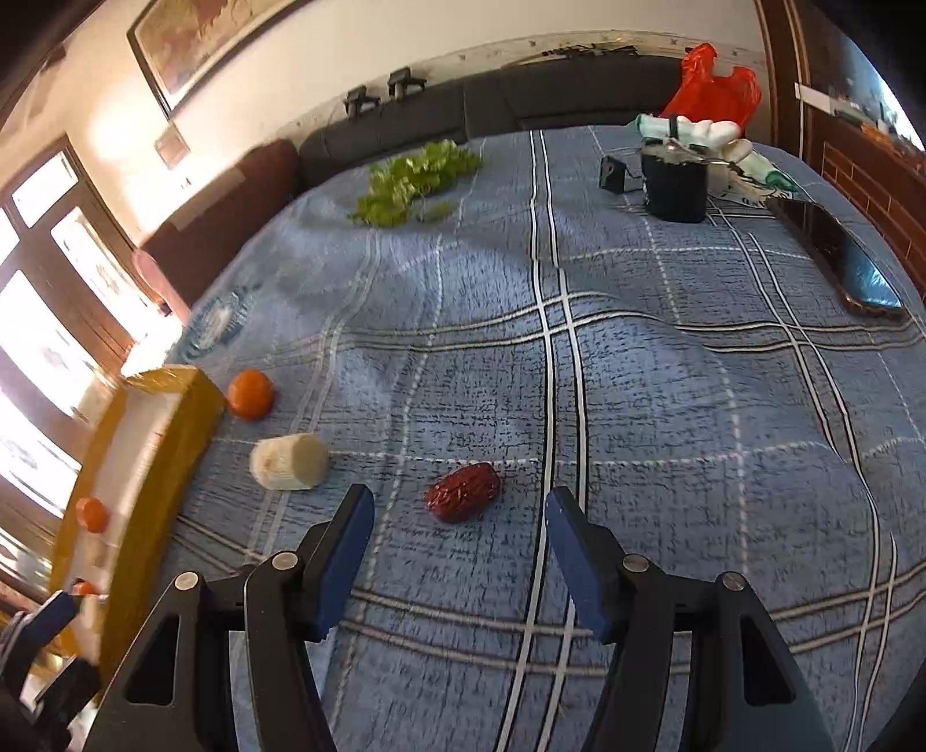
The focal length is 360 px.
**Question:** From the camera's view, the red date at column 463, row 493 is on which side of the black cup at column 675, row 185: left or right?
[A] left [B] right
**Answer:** A

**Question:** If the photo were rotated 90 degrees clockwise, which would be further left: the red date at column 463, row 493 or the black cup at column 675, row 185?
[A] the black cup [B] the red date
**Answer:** B

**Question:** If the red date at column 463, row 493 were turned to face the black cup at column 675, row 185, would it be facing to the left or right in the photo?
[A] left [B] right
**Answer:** B

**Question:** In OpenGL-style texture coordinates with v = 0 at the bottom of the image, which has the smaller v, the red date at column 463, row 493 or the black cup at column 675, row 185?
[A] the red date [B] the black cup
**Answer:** A

